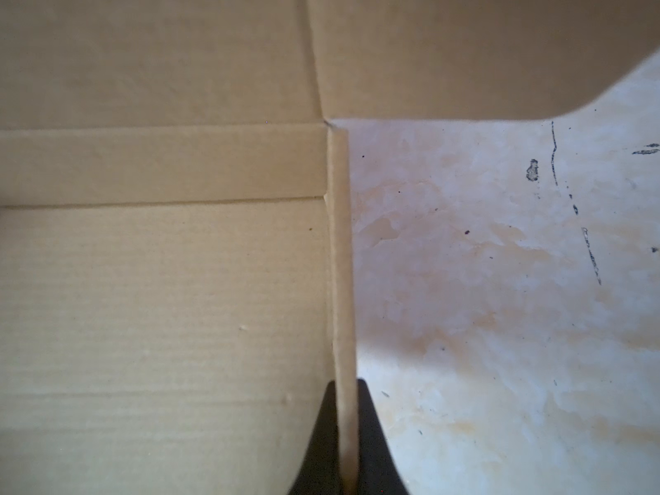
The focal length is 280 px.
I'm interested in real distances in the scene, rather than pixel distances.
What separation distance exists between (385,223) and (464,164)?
9.4 centimetres

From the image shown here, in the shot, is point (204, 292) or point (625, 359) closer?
point (204, 292)

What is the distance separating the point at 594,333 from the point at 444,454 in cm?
12.8

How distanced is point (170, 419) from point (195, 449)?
14 mm

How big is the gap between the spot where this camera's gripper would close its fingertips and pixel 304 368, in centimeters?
1.8

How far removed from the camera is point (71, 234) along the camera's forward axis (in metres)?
0.125

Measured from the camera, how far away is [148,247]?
12.1 cm

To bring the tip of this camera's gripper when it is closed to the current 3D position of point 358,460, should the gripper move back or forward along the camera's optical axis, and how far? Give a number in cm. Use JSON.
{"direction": "back", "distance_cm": 3.2}

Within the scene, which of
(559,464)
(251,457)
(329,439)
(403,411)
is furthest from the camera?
(403,411)

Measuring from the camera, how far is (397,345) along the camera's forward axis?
0.235 m

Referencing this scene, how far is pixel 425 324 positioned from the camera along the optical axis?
0.757 ft

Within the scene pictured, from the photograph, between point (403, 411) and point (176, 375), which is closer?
point (176, 375)

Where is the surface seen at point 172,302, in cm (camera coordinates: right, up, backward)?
(-6.4, -2.1, -11.7)

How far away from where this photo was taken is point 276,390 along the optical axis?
0.108 meters

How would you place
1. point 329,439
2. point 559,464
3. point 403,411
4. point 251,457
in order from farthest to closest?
point 403,411
point 559,464
point 251,457
point 329,439

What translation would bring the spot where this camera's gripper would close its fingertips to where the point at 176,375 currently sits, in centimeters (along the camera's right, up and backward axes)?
(-6.3, 0.1, -1.7)

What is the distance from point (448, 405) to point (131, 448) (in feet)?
0.628

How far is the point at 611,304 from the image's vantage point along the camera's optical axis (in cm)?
18.1

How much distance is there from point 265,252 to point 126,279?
6.0 centimetres

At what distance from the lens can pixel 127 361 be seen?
115 mm

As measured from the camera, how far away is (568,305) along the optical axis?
192mm

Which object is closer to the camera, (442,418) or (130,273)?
(130,273)

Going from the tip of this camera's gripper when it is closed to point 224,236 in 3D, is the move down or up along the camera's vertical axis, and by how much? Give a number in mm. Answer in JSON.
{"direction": "up", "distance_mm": 53}

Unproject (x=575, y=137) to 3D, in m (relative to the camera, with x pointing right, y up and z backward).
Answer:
(0.215, 0.090, -0.231)

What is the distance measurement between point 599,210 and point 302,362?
0.816 feet

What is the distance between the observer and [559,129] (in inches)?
9.42

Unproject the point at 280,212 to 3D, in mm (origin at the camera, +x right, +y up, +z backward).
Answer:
(-20, 14, -117)
